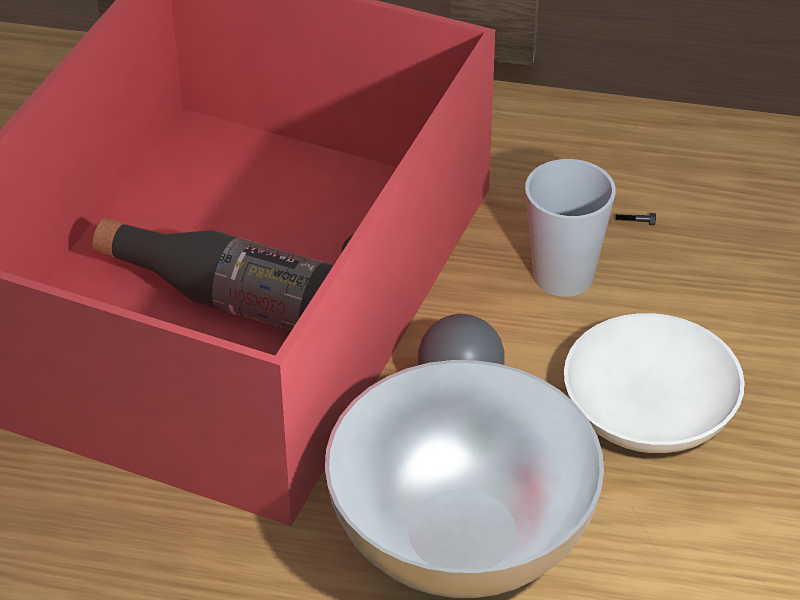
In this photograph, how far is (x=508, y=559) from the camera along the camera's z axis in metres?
1.362

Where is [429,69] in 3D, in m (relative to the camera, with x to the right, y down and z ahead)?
(0.024, -0.190, 1.579)

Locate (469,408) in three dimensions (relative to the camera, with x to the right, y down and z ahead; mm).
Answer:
(51, 80, 1414)

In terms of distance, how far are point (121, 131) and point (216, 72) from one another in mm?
110

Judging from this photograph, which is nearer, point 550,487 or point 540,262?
point 550,487

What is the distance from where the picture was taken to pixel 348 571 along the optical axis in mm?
1361

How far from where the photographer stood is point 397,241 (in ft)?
4.731

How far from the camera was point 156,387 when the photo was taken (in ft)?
4.406

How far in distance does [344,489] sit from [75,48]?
1.406ft

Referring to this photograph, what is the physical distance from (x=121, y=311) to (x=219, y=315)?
23.7 centimetres

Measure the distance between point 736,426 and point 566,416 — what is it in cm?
16.0

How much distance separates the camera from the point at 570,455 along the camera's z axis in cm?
137.7

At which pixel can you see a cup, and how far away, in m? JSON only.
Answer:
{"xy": [562, 237], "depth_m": 1.502}

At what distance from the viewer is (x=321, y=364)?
4.437 feet

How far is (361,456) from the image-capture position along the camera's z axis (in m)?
1.384

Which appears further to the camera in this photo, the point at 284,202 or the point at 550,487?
the point at 284,202

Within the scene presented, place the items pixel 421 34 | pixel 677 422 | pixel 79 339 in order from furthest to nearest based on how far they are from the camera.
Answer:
pixel 421 34, pixel 677 422, pixel 79 339

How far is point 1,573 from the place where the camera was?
1.361 meters
